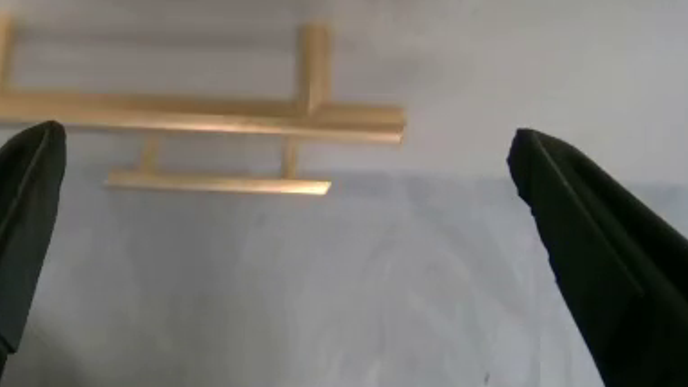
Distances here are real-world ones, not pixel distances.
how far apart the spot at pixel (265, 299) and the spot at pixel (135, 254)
0.131 m
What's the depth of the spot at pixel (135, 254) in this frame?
0.548 m
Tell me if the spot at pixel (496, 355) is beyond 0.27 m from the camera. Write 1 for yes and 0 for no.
1
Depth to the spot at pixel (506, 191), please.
0.606 m
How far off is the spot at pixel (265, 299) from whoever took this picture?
0.562 m
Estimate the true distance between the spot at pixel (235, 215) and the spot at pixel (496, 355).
0.277 m
